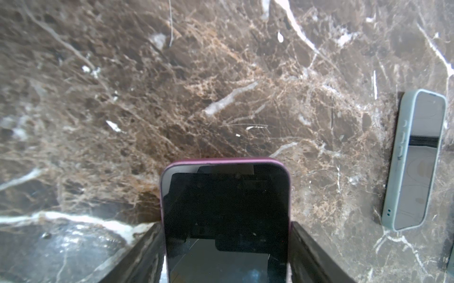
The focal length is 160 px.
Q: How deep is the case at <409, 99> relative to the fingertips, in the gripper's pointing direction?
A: 105 millimetres
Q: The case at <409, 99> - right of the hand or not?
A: Yep
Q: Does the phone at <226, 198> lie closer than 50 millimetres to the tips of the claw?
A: Yep
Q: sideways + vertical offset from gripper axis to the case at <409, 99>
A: Right 197 millimetres, up 49 millimetres
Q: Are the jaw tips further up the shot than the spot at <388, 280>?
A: Yep
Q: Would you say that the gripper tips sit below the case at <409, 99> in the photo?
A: Yep
